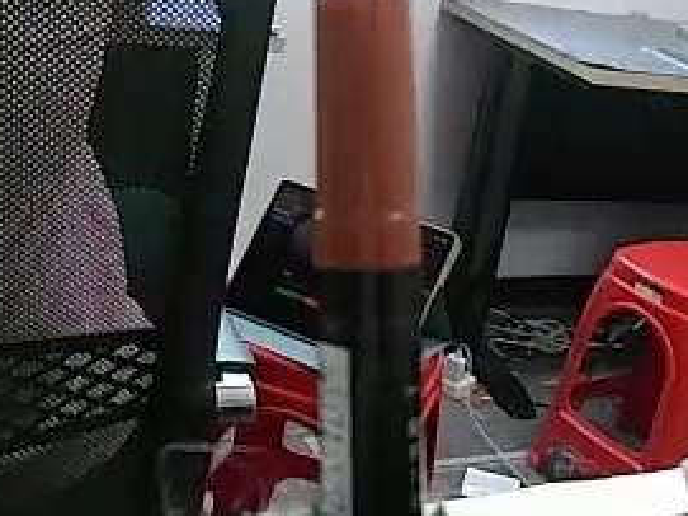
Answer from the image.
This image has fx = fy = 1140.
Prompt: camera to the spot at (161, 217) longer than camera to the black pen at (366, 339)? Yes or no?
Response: yes

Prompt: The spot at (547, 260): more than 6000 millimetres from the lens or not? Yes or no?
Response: no

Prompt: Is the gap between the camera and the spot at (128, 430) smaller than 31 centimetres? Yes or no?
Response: no

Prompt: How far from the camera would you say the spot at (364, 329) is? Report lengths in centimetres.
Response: 11.5

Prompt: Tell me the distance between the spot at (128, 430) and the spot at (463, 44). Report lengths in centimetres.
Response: 192.2

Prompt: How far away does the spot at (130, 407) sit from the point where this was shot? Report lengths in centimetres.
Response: 75.1

